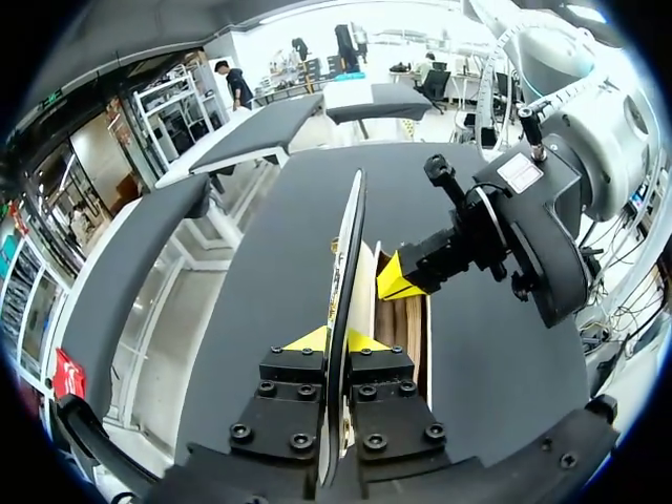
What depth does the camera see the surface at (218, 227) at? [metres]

Around 1.174 metres

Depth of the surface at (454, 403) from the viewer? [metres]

Around 0.210 metres

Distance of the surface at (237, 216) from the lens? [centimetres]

Around 184.0 centimetres

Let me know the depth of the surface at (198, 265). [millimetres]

Around 1572 millimetres

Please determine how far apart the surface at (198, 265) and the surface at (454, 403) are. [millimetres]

Around 1866 millimetres

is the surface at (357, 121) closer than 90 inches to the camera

Yep

